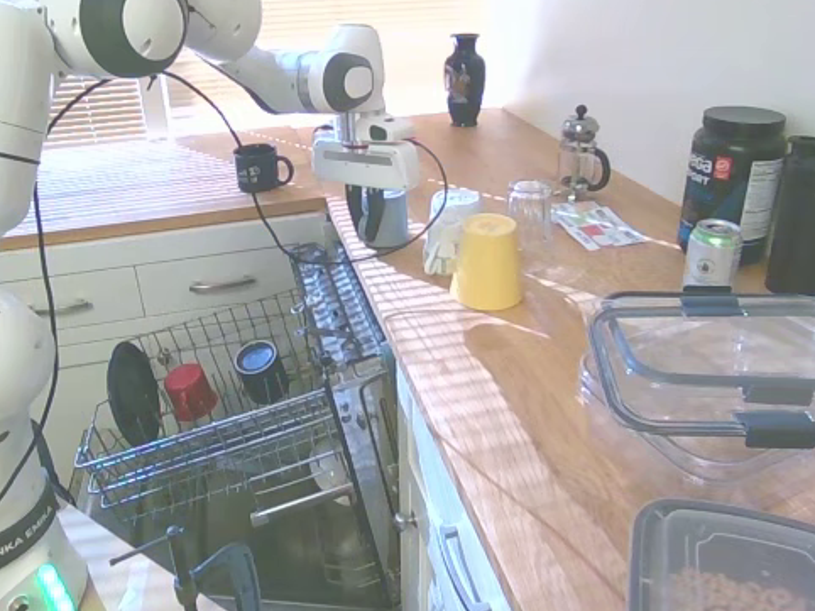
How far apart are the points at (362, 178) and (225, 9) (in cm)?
41.3
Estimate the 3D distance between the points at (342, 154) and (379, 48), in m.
0.18
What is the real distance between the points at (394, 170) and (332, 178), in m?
0.14
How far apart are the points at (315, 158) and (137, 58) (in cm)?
55.3
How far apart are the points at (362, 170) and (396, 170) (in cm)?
6.9
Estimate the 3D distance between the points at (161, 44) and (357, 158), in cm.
50.8
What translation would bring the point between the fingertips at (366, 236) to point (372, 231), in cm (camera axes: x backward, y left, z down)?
0.9, -1.1, -0.9
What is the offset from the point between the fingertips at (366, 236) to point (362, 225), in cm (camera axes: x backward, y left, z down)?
0.7, 0.6, -1.7
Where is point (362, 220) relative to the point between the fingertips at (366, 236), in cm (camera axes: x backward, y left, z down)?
0.9, 0.6, -2.6
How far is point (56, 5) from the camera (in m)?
0.59
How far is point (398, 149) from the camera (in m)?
1.01
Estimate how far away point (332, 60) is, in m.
0.93
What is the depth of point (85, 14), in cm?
57.2
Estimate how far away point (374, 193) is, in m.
1.08
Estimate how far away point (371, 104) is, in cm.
102.4
